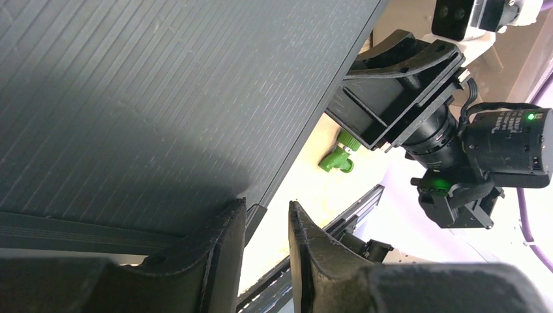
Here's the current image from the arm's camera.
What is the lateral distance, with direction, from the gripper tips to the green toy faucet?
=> Right: 100 mm
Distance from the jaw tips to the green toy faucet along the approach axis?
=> Approximately 223 mm
